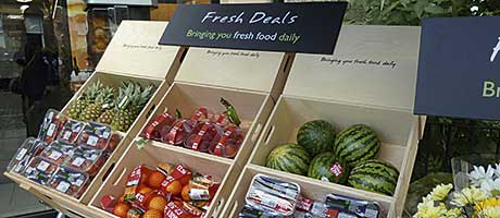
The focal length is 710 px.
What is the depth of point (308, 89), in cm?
352.7
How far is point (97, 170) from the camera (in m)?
3.819
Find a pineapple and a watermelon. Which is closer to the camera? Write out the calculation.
Pineapple: at (129, 105), depth ≈ 419.8 cm
Watermelon: at (374, 177), depth ≈ 312.0 cm
Compare the depths: 312.0 < 419.8
Closer: watermelon
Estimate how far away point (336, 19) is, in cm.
332.7
